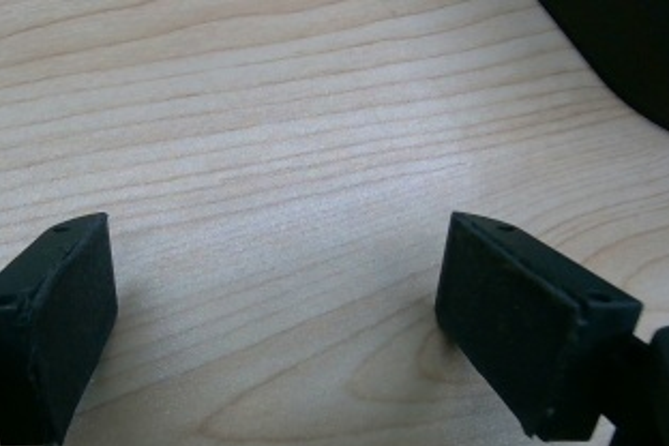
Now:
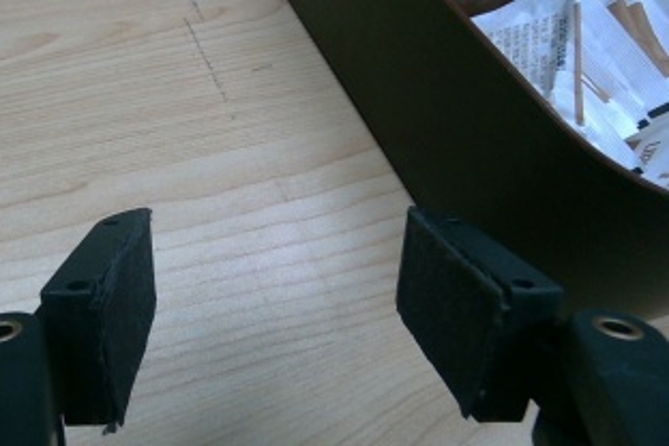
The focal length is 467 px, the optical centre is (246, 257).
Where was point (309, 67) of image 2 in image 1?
out of view
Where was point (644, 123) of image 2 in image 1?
out of view
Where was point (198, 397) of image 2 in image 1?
[301, 217]
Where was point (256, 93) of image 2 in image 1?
out of view
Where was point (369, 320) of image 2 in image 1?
[504, 143]
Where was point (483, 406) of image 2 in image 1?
on the gripper
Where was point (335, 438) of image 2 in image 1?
hidden
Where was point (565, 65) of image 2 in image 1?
out of view
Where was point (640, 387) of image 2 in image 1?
on the gripper
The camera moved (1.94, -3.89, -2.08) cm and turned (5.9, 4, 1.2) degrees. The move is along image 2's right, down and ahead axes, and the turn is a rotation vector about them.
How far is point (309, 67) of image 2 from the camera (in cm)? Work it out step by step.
In image 1: out of view, so can't triangulate
Depth ≈ 21.5 cm
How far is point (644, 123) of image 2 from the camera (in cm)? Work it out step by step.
In image 1: out of view, so can't triangulate
Depth ≈ 14.8 cm
